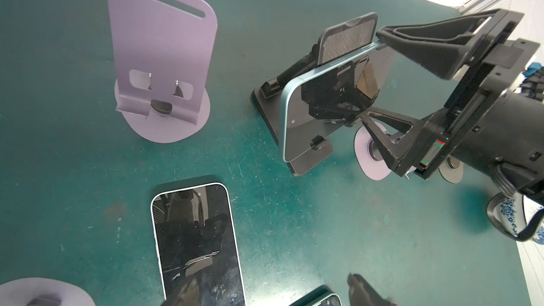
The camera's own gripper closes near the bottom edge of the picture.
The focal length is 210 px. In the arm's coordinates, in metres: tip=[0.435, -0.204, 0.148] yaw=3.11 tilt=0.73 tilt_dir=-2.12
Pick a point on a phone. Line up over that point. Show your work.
Phone: at (195, 237)
Where the gripper would land: (217, 243)
Error right in the image ≈ -0.021 m
Error up in the image ≈ 0.007 m
Image right, in the arm's axes = (cos(yaw), sin(yaw)) = (cos(3.11), sin(3.11)) = (-1.000, 0.032)
Image up, in the arm's axes = (-sin(yaw), cos(yaw)) = (-0.032, -1.000)
Move = error right * image right + error up * image up = -0.021 * (-1.000, 0.032) + 0.007 * (-0.032, -1.000) = (0.021, -0.008) m
Goal = tip + move = (0.435, -0.204) + (0.021, -0.008) = (0.456, -0.212) m
Distance to move = sqrt(0.021^2 + (-0.008)^2) = 0.022 m
Lined up to begin with (within 0.02 m)? 0.022 >= 0.02, so no
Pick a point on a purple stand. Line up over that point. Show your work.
Purple stand: at (163, 39)
Where the gripper would land: (217, 243)
Error right in the image ≈ -0.052 m
Error up in the image ≈ 0.132 m
Image right, in the arm's axes = (cos(yaw), sin(yaw)) = (cos(3.11), sin(3.11)) = (-1.000, 0.032)
Image up, in the arm's axes = (-sin(yaw), cos(yaw)) = (-0.032, -1.000)
Move = error right * image right + error up * image up = -0.052 * (-1.000, 0.032) + 0.132 * (-0.032, -1.000) = (0.048, -0.134) m
Goal = tip + move = (0.435, -0.204) + (0.048, -0.134) = (0.483, -0.338) m
Distance to move = sqrt(0.048^2 + (-0.134)^2) = 0.142 m
Lined up to begin with (within 0.02 m)? 0.142 >= 0.02, so no
